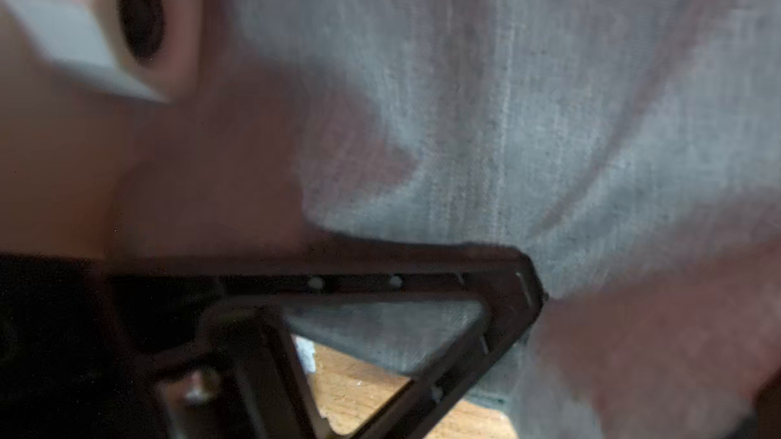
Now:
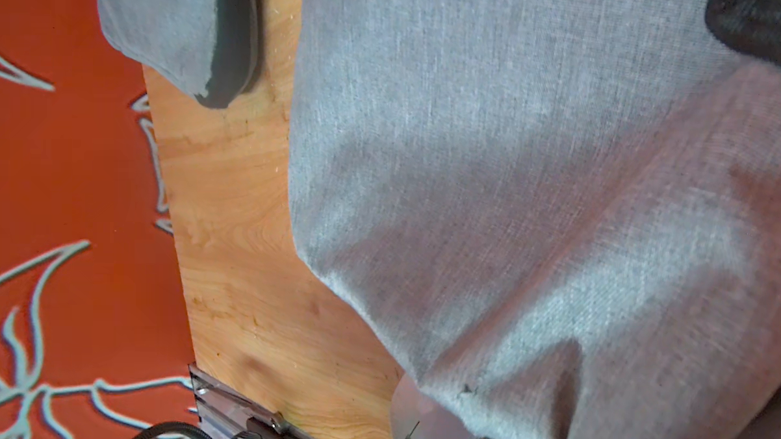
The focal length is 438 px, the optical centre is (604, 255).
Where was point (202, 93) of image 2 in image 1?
out of view
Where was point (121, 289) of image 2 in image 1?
out of view
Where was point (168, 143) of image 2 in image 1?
out of view
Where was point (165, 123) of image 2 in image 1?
out of view
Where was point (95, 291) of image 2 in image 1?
out of view
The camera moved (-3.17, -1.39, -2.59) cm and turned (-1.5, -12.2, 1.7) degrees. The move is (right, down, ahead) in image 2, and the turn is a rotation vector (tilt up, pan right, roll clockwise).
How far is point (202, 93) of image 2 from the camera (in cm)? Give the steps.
In image 1: out of view, so can't triangulate
Depth: about 33.0 cm
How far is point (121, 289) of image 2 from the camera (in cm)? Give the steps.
In image 1: out of view, so can't triangulate
Depth: about 52.4 cm
